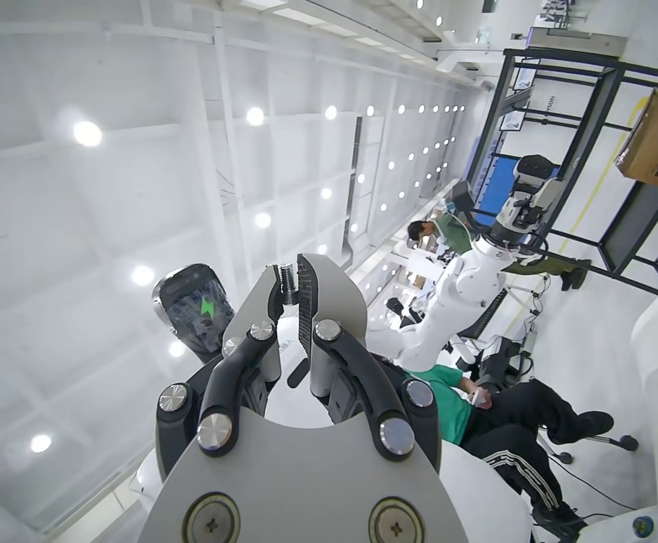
What is the distance between the camera and point (315, 50) in meters?
3.14 m or so.
How far does the camera sit from point (87, 265) in meters?
Roughly 2.24 m from the viewpoint.
What's the distance from my viewpoint to point (388, 277) in meters?
The camera is 6.01 m from point (388, 277).
What's the camera's distance to point (151, 58) in meters?
Roughly 1.98 m from the viewpoint.
